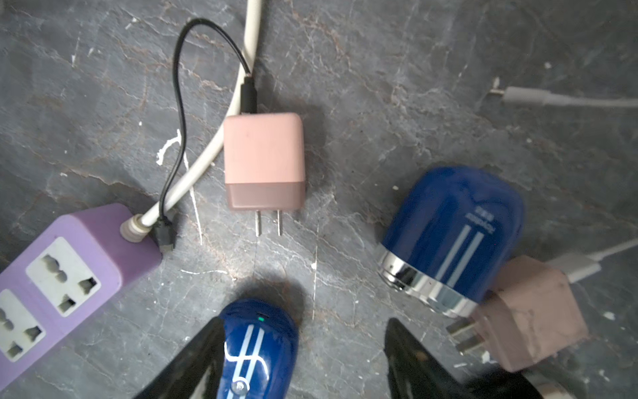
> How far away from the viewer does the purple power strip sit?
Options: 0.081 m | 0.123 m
0.123 m
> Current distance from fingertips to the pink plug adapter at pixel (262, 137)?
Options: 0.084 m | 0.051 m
0.084 m
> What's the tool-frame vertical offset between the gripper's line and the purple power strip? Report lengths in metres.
0.004 m up.
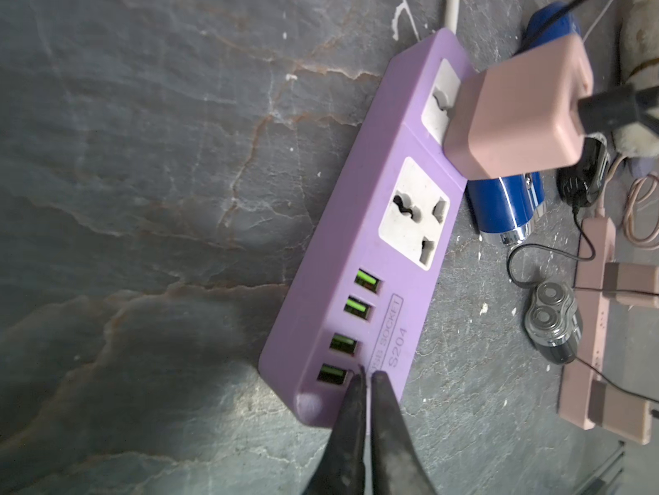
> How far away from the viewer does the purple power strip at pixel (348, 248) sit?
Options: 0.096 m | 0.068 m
0.096 m
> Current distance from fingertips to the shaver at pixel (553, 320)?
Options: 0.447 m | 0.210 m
0.210 m
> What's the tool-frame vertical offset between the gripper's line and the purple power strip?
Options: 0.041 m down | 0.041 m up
0.041 m up
